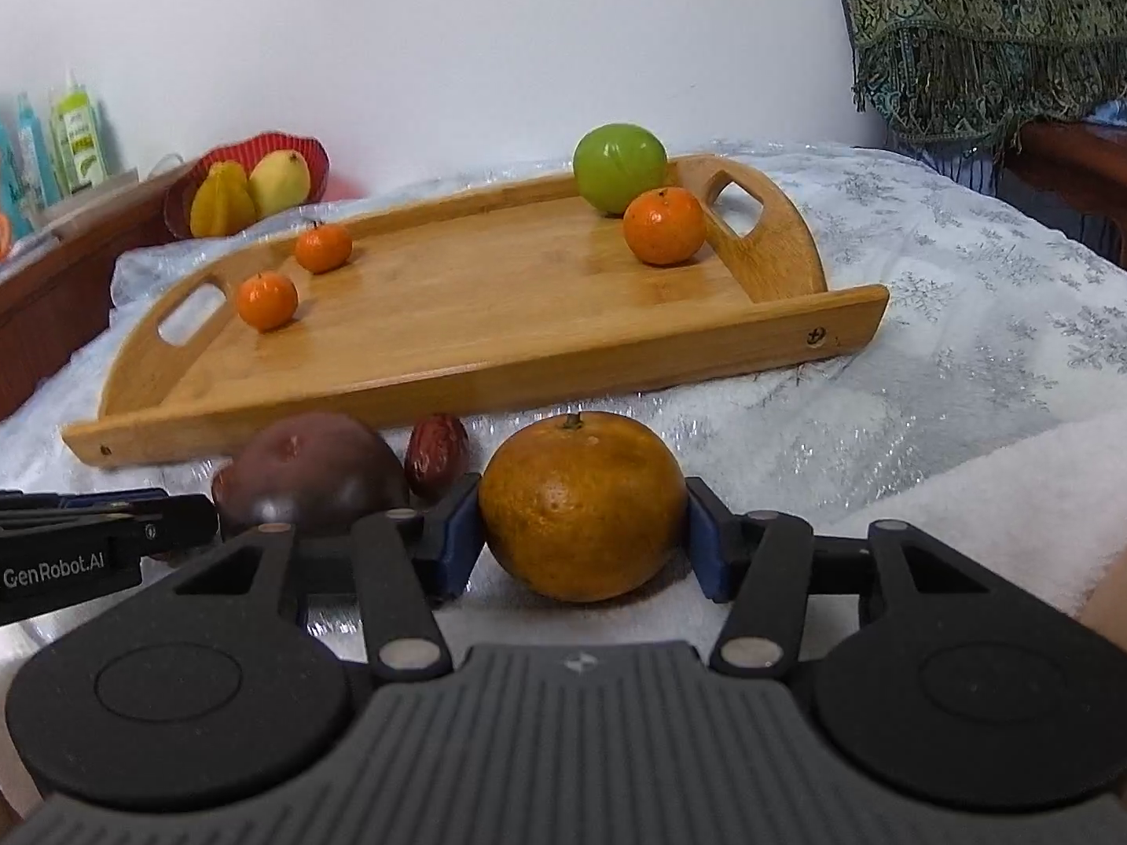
Input: After a left-right flip of the picture, where would the dark purple fruit @ (312, 473) sit relative to the large orange @ (583, 505): right or left?
(a) left (b) right
Output: b
Input: Is it wrong to say the dark purple fruit @ (312, 473) isn't to the left of the large orange @ (583, 505)?
(a) no (b) yes
Output: b
